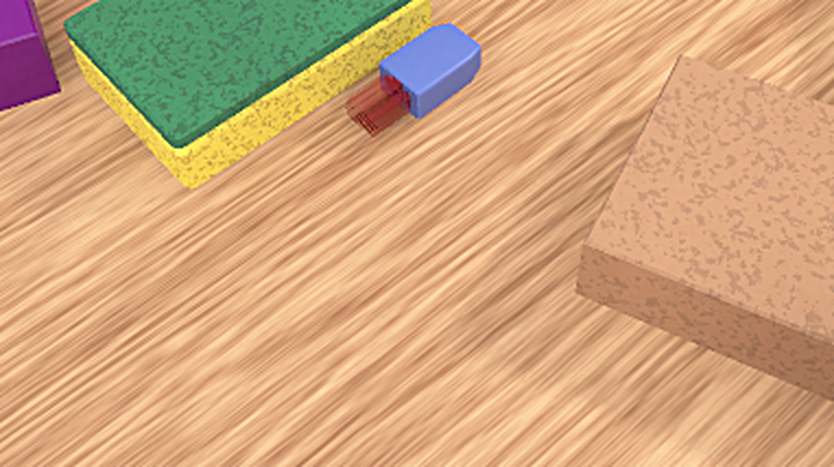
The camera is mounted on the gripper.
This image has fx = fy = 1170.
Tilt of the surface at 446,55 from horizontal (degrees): 1
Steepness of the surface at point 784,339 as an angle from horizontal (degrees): 90
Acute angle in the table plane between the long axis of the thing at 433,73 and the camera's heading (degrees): 51
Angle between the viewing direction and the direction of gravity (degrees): 33
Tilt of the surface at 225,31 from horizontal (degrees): 0
